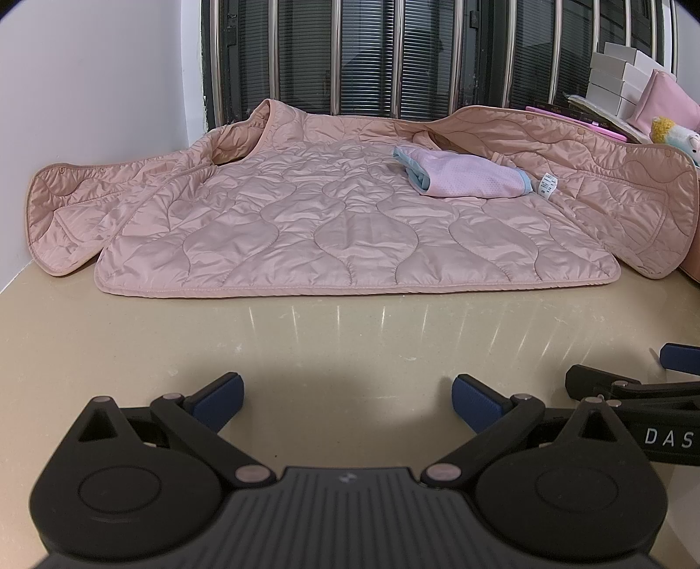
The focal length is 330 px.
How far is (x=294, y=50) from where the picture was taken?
0.600 meters

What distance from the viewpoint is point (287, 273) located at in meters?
0.223

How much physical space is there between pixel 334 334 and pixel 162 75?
762 millimetres

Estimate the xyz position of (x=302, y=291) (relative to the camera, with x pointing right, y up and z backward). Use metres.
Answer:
(-0.031, 0.005, -0.213)

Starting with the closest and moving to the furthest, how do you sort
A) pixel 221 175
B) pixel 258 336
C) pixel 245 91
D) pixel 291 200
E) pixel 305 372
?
1. pixel 305 372
2. pixel 258 336
3. pixel 291 200
4. pixel 221 175
5. pixel 245 91

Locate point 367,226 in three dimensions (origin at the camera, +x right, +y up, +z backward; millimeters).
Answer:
(16, 63, -284)

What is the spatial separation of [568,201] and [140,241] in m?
0.542

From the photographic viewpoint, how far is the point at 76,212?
323mm

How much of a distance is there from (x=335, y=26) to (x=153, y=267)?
2.039 ft

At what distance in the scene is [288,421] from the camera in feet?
0.465

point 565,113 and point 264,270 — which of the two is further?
point 565,113

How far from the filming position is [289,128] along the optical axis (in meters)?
0.568

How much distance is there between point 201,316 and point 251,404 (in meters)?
0.080

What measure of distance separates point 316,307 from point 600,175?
0.520 metres

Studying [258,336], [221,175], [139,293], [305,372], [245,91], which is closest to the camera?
[305,372]

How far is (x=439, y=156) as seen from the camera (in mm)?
371

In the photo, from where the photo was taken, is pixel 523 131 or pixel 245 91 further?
pixel 245 91

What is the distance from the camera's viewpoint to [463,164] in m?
0.359

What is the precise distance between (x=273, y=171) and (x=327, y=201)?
0.147 metres

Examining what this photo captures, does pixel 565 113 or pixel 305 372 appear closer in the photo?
pixel 305 372

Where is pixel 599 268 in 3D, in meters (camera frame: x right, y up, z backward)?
(0.235, 0.028, -0.241)

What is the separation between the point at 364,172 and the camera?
1.383 feet

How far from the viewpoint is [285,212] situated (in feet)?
1.011
